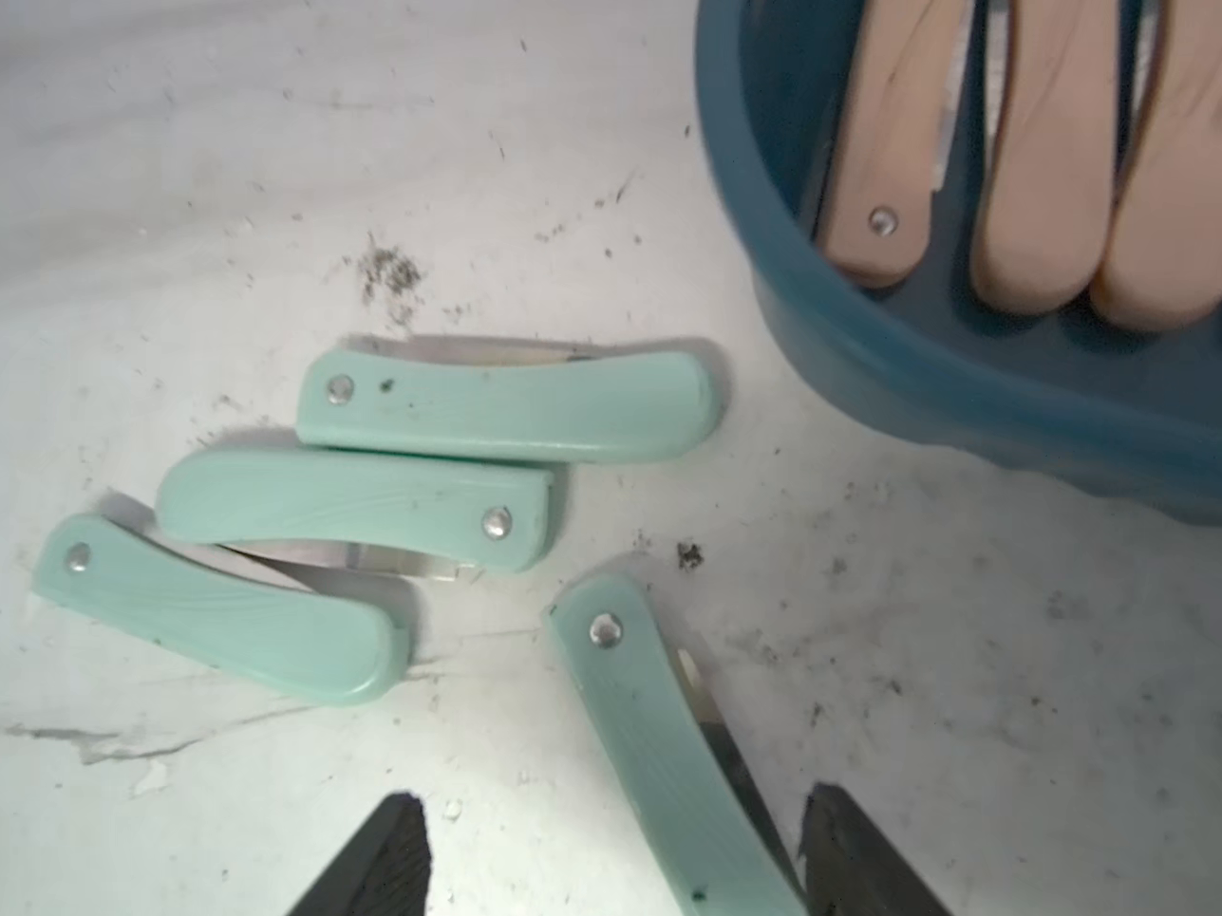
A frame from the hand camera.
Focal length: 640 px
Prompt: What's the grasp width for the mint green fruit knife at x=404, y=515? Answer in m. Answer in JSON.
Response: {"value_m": 0.025}

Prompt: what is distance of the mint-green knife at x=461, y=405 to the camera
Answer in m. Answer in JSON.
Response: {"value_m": 0.142}

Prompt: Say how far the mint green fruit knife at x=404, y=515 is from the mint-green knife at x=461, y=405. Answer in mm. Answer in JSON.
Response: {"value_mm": 26}

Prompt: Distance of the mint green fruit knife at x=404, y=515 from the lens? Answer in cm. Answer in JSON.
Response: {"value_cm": 14.3}

